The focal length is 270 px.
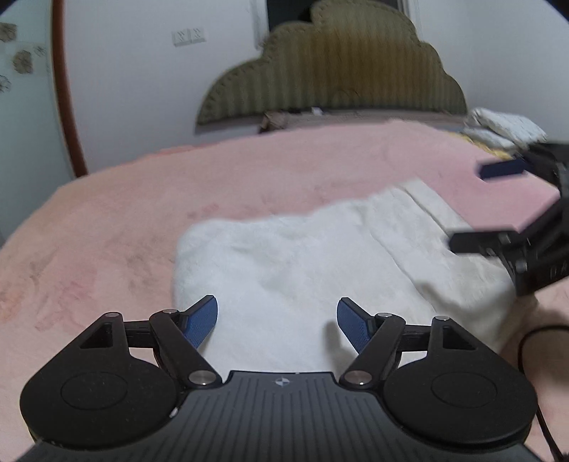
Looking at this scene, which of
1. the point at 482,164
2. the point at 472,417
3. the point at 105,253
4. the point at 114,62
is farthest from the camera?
the point at 114,62

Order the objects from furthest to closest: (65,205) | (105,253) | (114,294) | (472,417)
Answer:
(65,205) → (105,253) → (114,294) → (472,417)

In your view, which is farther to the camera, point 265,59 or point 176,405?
point 265,59

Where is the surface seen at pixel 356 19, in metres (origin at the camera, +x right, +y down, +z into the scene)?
(0.469, -1.385, 1.177)

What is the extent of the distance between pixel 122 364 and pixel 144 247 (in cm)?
24.3

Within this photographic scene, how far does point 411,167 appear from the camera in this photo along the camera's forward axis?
44.2cm

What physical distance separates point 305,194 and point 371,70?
154.3 cm

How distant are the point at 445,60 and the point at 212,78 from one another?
172.7cm

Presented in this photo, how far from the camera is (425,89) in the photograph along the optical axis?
148.7 cm

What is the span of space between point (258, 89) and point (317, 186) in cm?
121.8

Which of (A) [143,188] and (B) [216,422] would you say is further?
(A) [143,188]

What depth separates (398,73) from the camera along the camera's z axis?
55.37 inches

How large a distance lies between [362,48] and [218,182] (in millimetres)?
1534

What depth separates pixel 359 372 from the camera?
0.06 metres

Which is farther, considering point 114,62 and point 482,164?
point 114,62

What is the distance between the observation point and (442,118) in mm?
1446

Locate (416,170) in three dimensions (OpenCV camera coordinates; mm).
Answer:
(248, -128, 427)

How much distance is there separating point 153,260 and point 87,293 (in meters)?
0.08

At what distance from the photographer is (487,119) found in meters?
0.76

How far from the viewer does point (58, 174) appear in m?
1.04

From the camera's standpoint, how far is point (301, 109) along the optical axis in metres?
1.41

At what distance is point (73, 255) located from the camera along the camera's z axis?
259 mm

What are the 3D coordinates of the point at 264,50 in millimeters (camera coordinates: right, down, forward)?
(-95, -1067, 1212)
